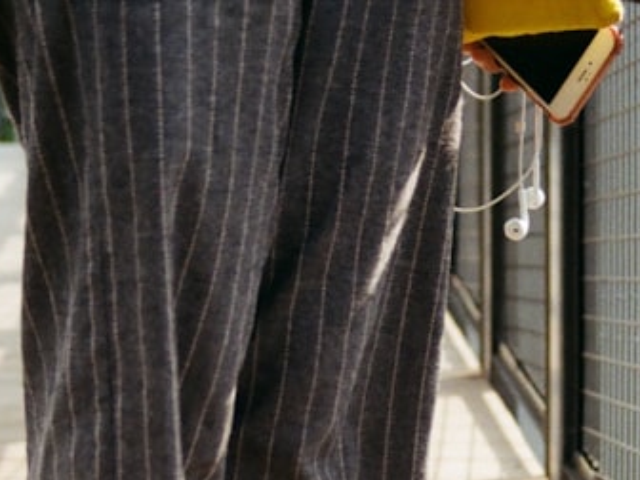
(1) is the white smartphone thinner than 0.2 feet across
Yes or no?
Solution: no
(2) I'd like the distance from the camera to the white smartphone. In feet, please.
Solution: 8.5 feet
